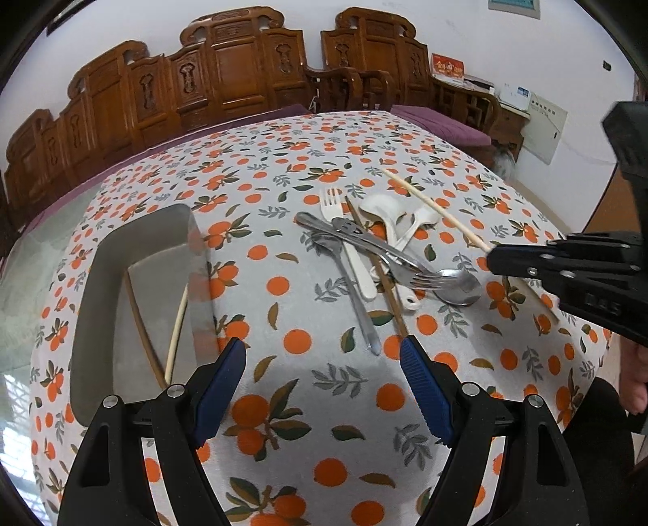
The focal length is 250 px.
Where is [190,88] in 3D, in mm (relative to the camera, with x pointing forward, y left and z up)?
(817, 640, 906)

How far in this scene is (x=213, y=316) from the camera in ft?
0.650

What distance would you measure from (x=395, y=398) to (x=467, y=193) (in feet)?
1.072

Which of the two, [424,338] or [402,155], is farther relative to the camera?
[402,155]

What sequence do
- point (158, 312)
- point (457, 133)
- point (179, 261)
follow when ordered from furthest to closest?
1. point (457, 133)
2. point (179, 261)
3. point (158, 312)

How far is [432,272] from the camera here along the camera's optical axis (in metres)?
0.228

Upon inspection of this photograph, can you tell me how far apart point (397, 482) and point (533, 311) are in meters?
0.215

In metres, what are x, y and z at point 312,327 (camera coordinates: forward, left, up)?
(0.193, 0.008, -0.041)

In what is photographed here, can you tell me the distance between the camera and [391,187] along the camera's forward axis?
325 millimetres

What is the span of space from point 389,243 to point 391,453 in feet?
0.630

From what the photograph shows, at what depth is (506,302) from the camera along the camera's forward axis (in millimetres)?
203

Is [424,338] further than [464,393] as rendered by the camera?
Yes

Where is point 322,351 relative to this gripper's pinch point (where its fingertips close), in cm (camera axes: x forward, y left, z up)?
(5.1, 0.0, -2.2)

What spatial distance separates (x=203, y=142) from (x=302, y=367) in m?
0.574

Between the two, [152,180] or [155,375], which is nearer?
[155,375]

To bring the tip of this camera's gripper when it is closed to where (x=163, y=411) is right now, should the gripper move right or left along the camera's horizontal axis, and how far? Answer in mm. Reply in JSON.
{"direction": "left", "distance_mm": 50}

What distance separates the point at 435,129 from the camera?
2.652ft

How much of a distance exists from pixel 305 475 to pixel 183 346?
138mm

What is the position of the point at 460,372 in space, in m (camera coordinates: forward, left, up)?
(0.164, -0.107, -0.076)

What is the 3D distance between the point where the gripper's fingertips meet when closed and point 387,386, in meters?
0.071

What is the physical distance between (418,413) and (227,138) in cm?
60.8

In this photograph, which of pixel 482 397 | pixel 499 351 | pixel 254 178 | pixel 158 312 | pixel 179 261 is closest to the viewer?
pixel 482 397

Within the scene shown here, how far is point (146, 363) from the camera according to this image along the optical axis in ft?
0.538

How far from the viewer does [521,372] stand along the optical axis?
155mm

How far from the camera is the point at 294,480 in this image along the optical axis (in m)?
0.119

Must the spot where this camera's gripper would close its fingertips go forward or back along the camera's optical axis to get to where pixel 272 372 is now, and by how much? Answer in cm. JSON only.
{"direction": "forward", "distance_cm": 3.9}

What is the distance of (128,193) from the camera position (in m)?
0.362
